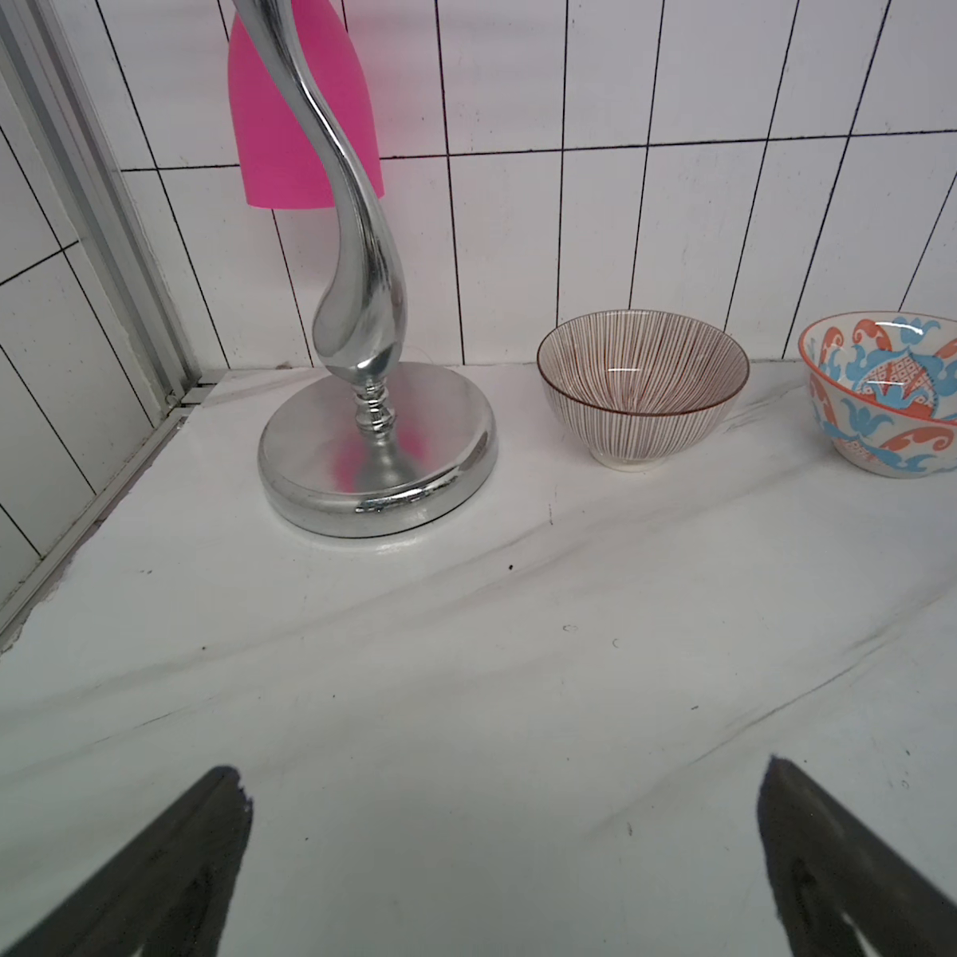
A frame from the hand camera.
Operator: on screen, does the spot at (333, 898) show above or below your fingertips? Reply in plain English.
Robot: In the image, the spot at (333, 898) is below the fingertips.
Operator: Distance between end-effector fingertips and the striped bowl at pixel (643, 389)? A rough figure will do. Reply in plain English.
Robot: approx 28cm
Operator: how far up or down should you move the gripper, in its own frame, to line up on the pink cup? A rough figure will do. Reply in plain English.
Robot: About 14cm up.
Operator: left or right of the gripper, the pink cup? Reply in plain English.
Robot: Pretty sure it's left.
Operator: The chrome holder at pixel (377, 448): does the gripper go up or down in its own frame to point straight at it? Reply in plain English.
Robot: Move down.
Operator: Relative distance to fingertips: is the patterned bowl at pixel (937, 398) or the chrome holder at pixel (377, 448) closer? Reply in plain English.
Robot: Looks like the chrome holder.
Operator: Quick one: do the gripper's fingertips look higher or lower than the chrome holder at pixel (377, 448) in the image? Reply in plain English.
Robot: In the image, the gripper's fingertips appear lower than the chrome holder at pixel (377, 448).
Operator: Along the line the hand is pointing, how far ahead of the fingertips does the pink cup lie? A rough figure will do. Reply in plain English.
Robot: About 32cm, forward only.
